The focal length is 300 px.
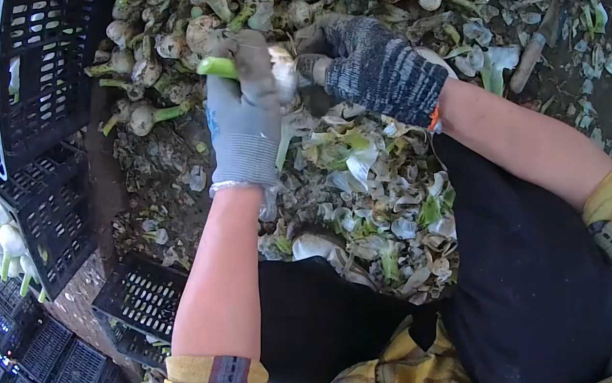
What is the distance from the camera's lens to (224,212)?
0.748ft

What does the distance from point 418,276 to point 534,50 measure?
0.463 meters

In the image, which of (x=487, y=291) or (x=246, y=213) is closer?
(x=487, y=291)

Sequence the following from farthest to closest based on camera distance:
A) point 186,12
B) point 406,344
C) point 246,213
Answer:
point 186,12 → point 406,344 → point 246,213

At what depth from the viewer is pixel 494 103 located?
0.182 meters

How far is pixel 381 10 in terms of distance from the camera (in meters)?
0.399

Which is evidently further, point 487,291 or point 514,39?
point 514,39

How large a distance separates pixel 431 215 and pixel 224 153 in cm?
35.7

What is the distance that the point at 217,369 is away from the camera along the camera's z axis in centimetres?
20.7

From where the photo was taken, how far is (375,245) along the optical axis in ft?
1.824

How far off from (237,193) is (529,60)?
0.513 metres

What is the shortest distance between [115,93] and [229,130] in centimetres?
47.4

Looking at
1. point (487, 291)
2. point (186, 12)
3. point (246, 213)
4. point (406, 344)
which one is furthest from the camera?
point (186, 12)

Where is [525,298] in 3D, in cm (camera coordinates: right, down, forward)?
(12.4, 6.3, 13.0)

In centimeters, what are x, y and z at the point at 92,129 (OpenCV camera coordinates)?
(-45.0, -12.5, 50.2)

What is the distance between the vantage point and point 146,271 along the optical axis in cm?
74.8

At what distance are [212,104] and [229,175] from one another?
2.48 inches

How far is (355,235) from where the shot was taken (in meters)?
0.565

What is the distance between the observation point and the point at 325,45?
22.9 cm

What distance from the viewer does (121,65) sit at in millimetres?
426

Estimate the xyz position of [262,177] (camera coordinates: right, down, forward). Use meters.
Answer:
(-0.033, -0.010, 0.231)

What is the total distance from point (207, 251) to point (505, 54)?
52.8 cm
